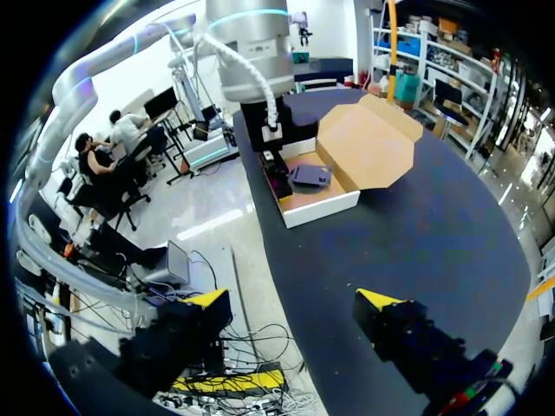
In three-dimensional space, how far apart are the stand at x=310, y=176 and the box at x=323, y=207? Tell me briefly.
roughly 8.6 centimetres
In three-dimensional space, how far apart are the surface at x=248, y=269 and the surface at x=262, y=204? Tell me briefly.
roughly 81.0 centimetres
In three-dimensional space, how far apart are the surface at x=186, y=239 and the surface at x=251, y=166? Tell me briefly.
roughly 113.6 centimetres
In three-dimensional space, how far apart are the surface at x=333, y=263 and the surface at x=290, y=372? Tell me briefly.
roughly 85.8 centimetres
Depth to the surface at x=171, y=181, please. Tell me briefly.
The depth is 171.7 centimetres.
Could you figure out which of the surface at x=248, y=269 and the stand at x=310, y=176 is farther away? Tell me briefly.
I think the surface at x=248, y=269.
